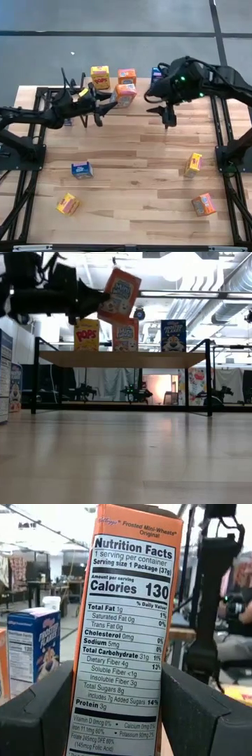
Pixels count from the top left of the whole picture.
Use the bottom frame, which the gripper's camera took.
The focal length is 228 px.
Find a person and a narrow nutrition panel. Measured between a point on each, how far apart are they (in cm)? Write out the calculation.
Person: pixel (251, 602), depth ≈ 177.2 cm
Narrow nutrition panel: pixel (125, 623), depth ≈ 9.1 cm
Difference across the image ≈ 123.7 cm
Depth difference = 177.2 − 9.1 = 168.1 cm
Total distance = √(difference across the image² + depth difference²) = √(123.7² + 168.1²) = 208.7 cm
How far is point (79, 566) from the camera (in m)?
5.913
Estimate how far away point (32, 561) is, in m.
5.725
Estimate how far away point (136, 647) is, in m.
0.091
